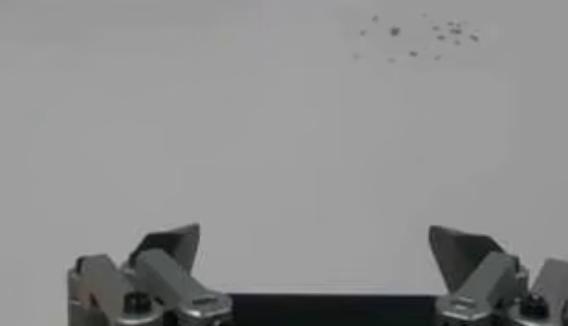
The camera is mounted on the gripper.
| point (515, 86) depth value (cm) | 46 |
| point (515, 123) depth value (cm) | 42 |
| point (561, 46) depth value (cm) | 51 |
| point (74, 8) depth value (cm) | 61 |
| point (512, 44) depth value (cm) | 51 |
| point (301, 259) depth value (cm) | 34 |
